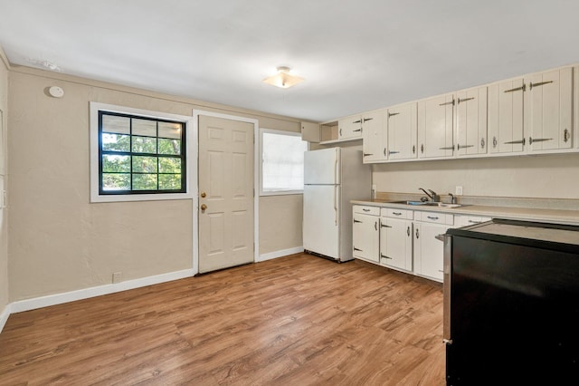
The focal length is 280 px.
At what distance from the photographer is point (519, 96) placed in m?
2.77

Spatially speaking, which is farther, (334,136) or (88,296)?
(334,136)

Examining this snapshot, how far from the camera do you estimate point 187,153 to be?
358 cm

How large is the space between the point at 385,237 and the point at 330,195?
999mm

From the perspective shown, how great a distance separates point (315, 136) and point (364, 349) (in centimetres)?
356

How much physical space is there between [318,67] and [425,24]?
3.14ft

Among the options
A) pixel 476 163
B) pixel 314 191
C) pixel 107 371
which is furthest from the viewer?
pixel 314 191

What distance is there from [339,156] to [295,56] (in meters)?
1.97

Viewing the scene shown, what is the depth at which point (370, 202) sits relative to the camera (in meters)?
3.87

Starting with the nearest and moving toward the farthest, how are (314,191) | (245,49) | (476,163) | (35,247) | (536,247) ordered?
(536,247) → (245,49) → (35,247) → (476,163) → (314,191)

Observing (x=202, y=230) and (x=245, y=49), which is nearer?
(x=245, y=49)

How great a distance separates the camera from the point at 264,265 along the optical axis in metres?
4.09

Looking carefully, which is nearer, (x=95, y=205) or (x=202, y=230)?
(x=95, y=205)

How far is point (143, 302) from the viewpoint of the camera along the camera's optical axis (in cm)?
289

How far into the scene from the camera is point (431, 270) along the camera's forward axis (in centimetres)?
323

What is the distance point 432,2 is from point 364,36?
492 millimetres

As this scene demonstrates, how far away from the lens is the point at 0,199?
2.28m

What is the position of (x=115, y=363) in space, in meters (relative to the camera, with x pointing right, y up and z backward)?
(-1.19, -1.17, -1.92)

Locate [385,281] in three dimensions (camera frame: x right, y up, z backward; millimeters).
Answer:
(1192, -1092, -3467)

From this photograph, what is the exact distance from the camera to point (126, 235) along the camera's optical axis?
125 inches

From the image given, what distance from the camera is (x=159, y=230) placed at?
134 inches

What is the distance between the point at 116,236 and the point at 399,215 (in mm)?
3355

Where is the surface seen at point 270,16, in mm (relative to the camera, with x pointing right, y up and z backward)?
(-125, 1128, -1796)
